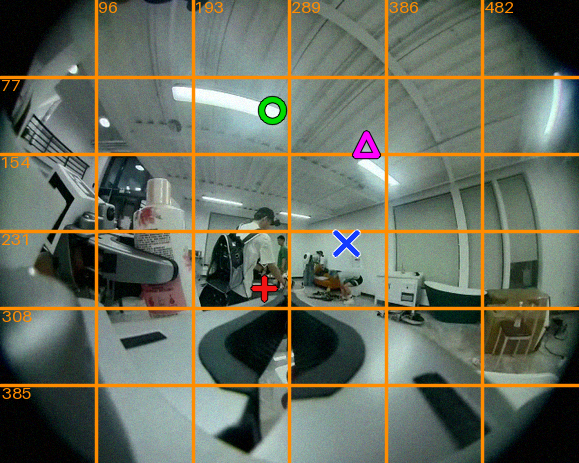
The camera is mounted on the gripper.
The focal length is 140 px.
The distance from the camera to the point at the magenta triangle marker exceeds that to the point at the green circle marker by 64 centimetres.
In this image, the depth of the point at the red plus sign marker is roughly 165 centimetres.
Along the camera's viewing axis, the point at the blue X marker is 442 centimetres out.
